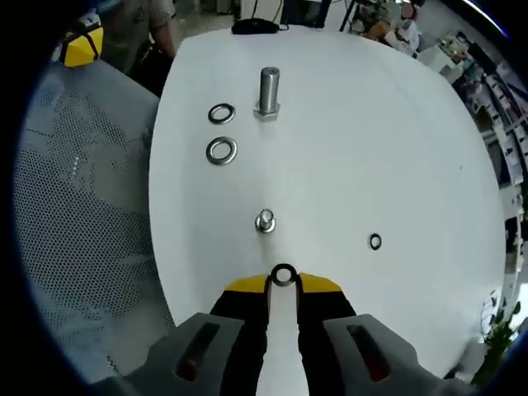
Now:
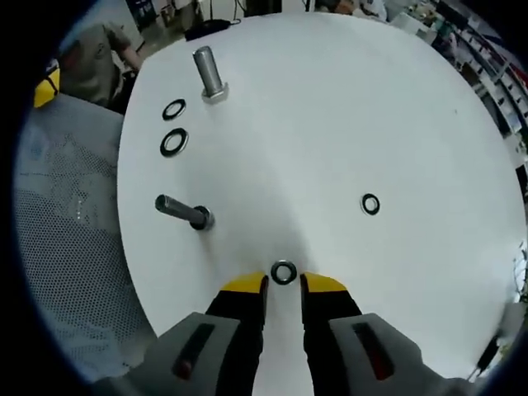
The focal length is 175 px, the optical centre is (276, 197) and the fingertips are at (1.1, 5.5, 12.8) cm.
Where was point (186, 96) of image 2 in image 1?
[236, 105]
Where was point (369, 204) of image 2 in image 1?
[374, 241]
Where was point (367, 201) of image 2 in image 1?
[373, 239]
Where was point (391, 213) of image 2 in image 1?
[387, 250]
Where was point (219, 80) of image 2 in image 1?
[274, 101]
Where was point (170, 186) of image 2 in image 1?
[214, 194]
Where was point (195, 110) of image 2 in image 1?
[245, 122]
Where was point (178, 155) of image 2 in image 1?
[225, 166]
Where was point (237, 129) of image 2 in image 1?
[284, 155]
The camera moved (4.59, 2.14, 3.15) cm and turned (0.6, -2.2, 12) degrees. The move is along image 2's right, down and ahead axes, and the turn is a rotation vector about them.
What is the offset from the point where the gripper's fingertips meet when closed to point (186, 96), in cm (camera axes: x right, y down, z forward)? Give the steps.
Match in image 1: (236, 105)
Lens distortion: too large to triangulate
Depth ≈ 18.1 cm
Right of the camera ≈ -11.9 cm
Down from the camera ≈ -13.4 cm
From the fingertips = (right, down, depth) − fingertips = (-11.9, -13.4, 18.1) − (1.1, 5.5, 12.8) = (-13.0, -18.9, 5.3) cm
Between the fingers? no
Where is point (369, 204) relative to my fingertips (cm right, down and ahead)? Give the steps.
Match in image 1: (374, 241)
Lens distortion: too large to triangulate
Depth ≈ 14.1 cm
Right of the camera ≈ 8.4 cm
Down from the camera ≈ 0.6 cm
From the fingertips = (right, down, depth) − fingertips = (8.4, 0.6, 14.1) − (1.1, 5.5, 12.8) = (7.3, -4.9, 1.3) cm
Between the fingers? no
